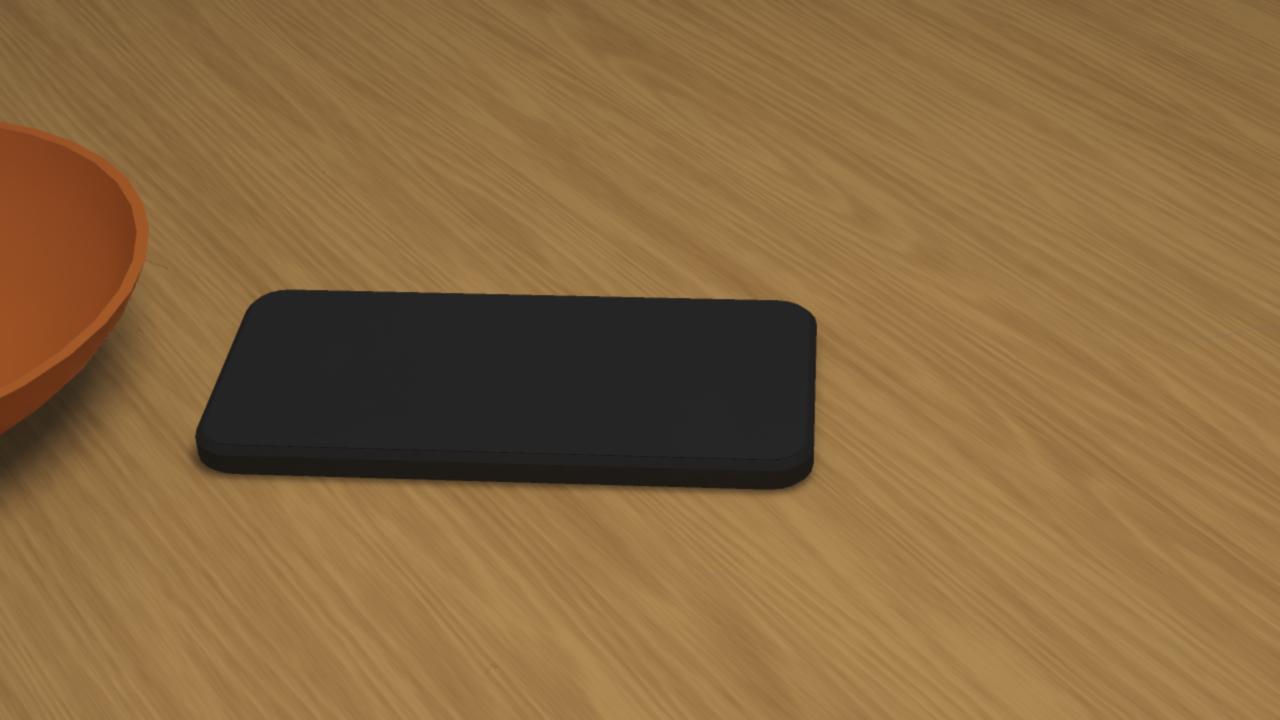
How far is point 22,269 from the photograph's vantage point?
1.814 feet

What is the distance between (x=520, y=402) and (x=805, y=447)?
6.8cm

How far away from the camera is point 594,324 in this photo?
20.78 inches

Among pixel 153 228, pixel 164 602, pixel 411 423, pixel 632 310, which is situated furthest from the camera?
pixel 153 228

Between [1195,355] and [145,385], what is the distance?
0.258 metres

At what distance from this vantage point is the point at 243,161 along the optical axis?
0.617 meters

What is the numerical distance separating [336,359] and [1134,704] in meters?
0.207

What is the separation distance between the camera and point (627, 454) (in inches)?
19.05

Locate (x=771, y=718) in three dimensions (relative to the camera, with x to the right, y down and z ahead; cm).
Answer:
(2.6, 7.1, 42.5)

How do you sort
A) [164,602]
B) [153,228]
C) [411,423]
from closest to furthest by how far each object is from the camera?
[164,602] < [411,423] < [153,228]

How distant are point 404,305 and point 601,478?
8.3cm

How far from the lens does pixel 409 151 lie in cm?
61.9

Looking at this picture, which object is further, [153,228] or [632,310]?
[153,228]

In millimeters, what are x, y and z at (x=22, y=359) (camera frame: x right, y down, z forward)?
(-153, 0, 529)

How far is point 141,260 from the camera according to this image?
507 mm

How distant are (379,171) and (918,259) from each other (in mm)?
157

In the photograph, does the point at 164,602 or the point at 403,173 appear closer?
the point at 164,602

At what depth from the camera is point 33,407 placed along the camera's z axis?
48.1cm

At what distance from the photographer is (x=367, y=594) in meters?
0.459

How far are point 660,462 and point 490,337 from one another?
0.214 feet

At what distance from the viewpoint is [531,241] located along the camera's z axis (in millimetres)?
577

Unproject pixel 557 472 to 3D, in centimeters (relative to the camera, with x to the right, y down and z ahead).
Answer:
(-1.9, 2.6, 48.5)

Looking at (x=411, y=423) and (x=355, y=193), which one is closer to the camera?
(x=411, y=423)
